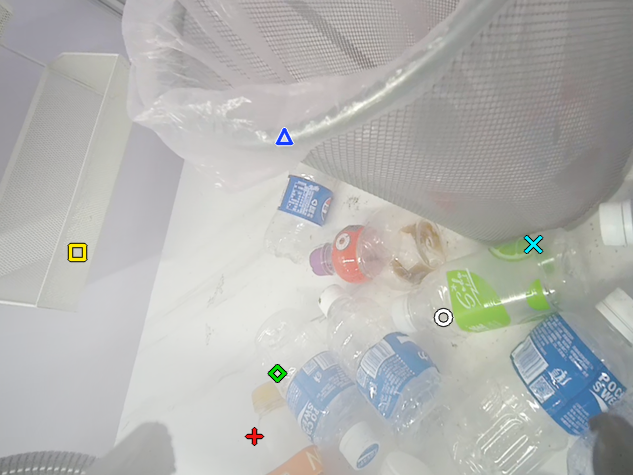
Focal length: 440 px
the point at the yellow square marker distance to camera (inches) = 24.1
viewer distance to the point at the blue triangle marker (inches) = 7.2
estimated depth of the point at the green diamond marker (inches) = 18.6
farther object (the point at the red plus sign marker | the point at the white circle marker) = point at the red plus sign marker
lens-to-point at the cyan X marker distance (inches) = 12.4
